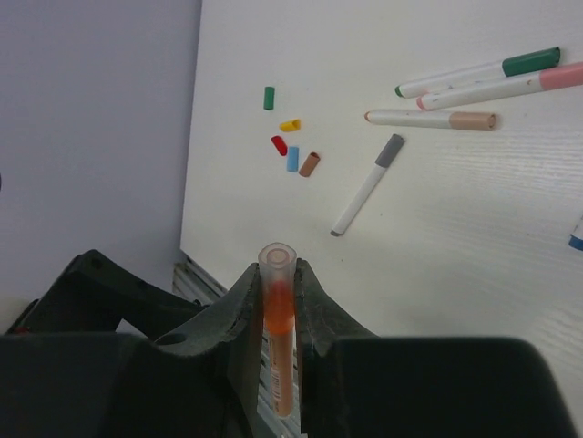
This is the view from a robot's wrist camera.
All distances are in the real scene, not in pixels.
The estimated distance from the point at (391, 57) to the point at (508, 152) is 14.3 centimeters.
In the depth comparison of the point at (200, 34) and the point at (391, 57), the closer one is the point at (391, 57).
For the point at (488, 212) versus the orange pen at (279, 314), closer to the camera is the orange pen at (279, 314).
Comparing how far the point at (508, 152) and the point at (240, 334) are from the camera, the nearer is the point at (240, 334).
The estimated depth of the point at (420, 115) from the camera is 29.5 centimeters.
The point at (33, 206) is at a depth of 64.2 centimeters.
